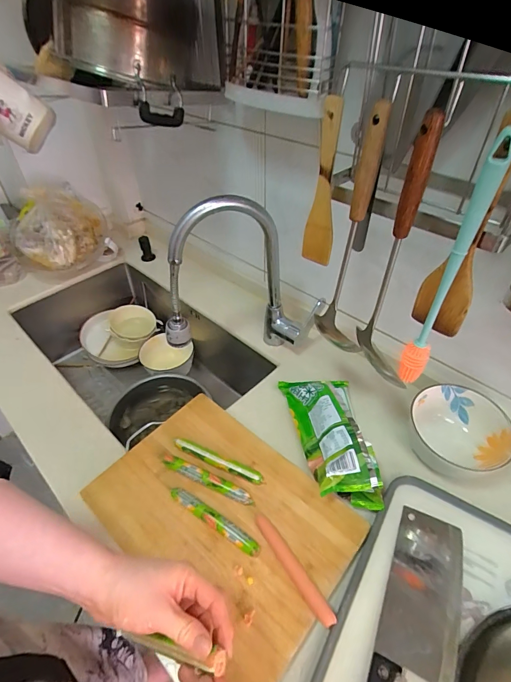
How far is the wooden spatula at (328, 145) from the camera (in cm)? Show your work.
Edges: (334, 94), (314, 262)
Actual size ~ 22.0 cm
Size in pixels = sqrt((334 - 314)**2 + (262 - 94)**2) = 169 px
Focal length ~ 360 px
Depth = focal length * actual size / size in pixels = 360 * 22.0 / 169 = 46.9 cm
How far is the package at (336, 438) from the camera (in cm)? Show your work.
Edges: (311, 381), (360, 508)
Actual size ~ 22.0 cm
Size in pixels = sqrt((360 - 311)**2 + (508 - 381)**2) = 136 px
Depth = focal length * actual size / size in pixels = 360 * 22.0 / 136 = 58.2 cm
